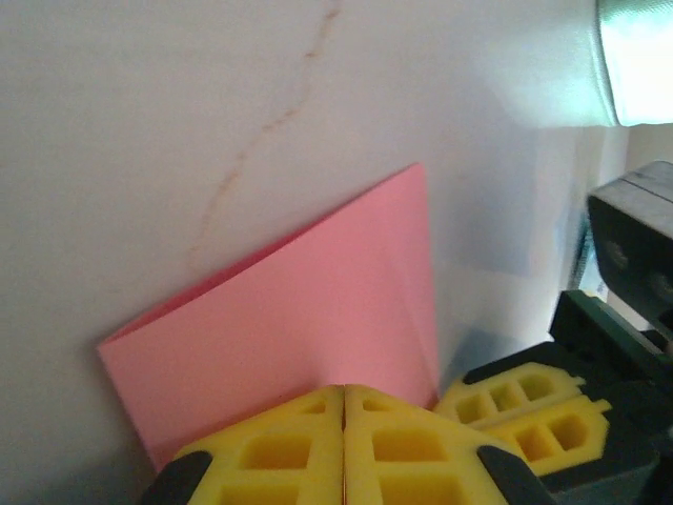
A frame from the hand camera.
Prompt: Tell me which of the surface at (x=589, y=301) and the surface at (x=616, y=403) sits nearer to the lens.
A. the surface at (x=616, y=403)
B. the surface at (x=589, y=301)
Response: A.

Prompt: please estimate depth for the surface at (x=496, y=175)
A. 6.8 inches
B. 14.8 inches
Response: A.

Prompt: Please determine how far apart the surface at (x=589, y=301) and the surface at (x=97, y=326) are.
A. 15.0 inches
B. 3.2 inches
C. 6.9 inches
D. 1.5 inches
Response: C.

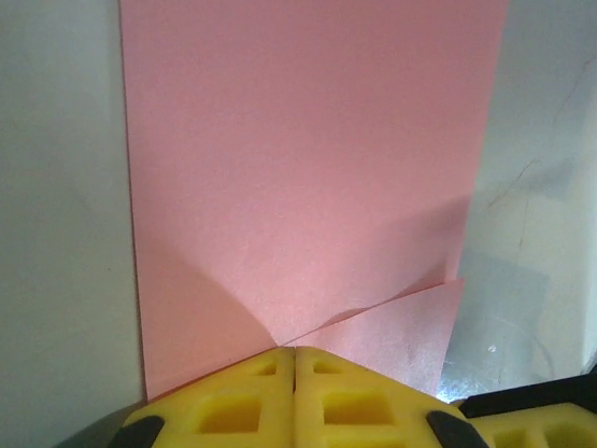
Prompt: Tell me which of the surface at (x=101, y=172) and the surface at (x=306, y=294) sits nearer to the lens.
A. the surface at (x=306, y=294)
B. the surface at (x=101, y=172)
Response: B.

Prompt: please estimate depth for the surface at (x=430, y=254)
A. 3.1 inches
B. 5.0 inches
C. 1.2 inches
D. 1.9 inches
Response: B.

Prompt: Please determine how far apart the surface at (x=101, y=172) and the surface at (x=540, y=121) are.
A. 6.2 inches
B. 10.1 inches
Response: A.

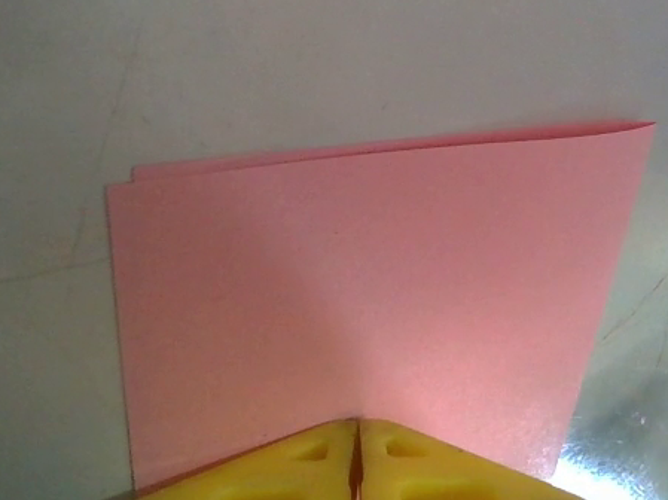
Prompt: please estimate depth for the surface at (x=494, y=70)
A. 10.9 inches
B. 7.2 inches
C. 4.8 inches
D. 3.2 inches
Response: D.

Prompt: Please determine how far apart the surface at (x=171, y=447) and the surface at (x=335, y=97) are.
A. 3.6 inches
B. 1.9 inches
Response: B.

